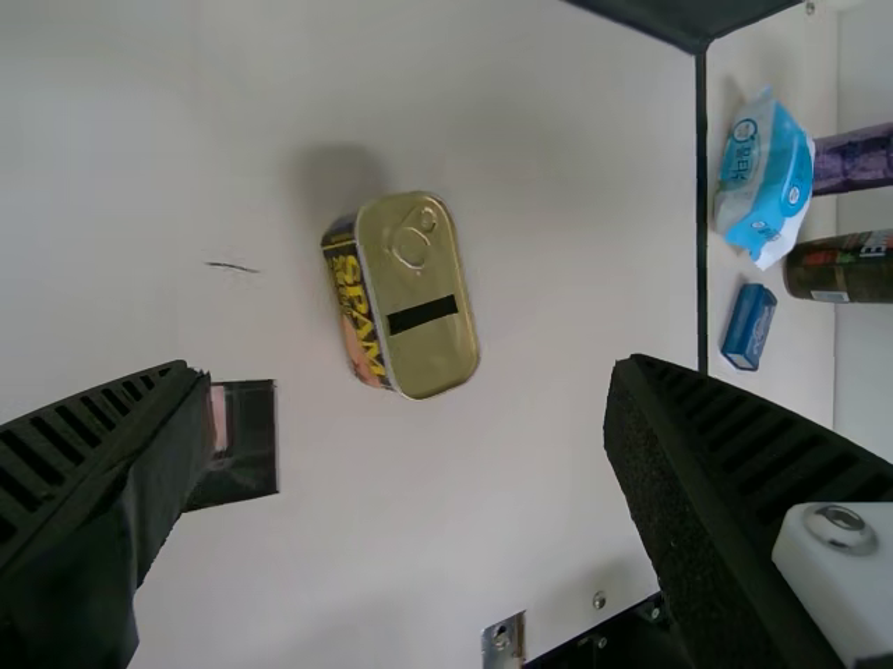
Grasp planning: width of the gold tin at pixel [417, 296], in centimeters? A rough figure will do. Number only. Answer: 7
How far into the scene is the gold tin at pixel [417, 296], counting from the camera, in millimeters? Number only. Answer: 257
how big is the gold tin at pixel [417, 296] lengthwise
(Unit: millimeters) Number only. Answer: 96
